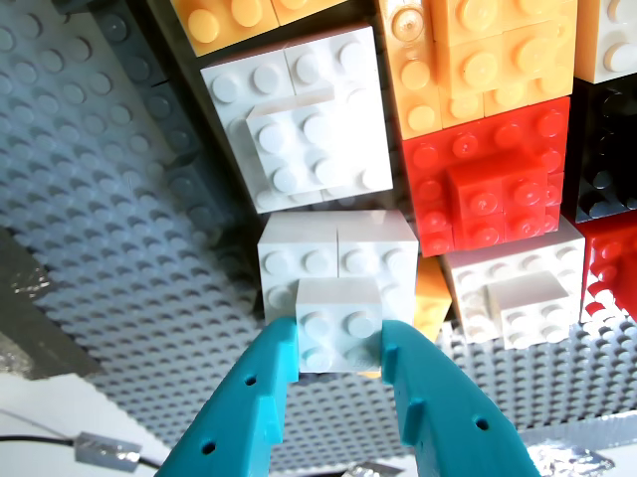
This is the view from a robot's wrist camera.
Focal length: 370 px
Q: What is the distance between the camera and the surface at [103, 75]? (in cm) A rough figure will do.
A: 9 centimetres
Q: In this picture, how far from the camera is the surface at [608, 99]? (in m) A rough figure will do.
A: 0.08 metres
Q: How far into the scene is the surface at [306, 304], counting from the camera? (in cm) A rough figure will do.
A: 9 centimetres
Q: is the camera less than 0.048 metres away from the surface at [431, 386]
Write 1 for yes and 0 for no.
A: 0
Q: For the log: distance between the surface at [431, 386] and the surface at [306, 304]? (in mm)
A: 33 millimetres
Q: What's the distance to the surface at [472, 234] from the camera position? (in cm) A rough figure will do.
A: 8 centimetres
